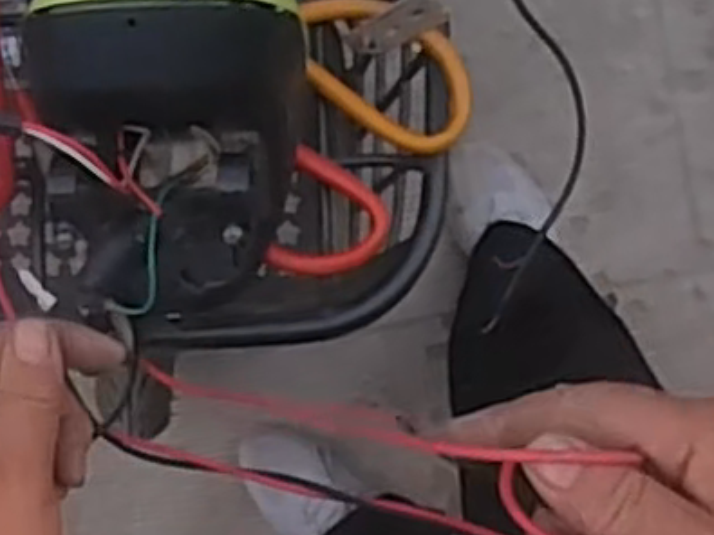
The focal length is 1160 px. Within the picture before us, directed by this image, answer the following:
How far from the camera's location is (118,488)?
127.4 cm

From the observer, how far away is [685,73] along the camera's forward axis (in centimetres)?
131.5

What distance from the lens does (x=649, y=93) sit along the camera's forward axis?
1309mm

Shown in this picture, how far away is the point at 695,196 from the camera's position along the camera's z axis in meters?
1.314

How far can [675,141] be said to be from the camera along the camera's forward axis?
1.308 metres

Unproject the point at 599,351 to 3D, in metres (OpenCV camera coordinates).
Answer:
(0.197, 0.074, 1.051)

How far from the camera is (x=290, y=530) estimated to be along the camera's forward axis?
1.265 m

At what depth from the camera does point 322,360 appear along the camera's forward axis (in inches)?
49.34

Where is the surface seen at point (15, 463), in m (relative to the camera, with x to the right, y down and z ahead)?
(-0.110, 0.063, 0.357)

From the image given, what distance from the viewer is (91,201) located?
0.485m

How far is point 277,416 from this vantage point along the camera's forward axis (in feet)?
4.066
